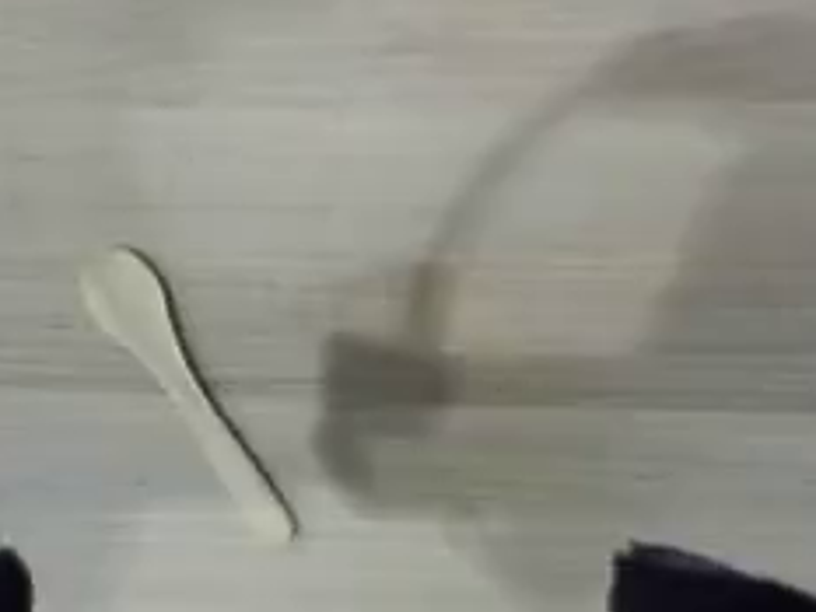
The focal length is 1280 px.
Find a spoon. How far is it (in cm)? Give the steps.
Pixel: (187, 393)
Endpoints: (96, 259), (296, 525)
Size in pixels = sqrt((296 - 96)^2 + (525 - 259)^2) = 333 px
Physical size: about 10.8 cm
Distance = focal length * physical size / size in pixels = 1280 * 10.8 / 333 = 41.5 cm
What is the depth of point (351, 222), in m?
0.40
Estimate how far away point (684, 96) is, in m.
0.38
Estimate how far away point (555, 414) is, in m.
0.40
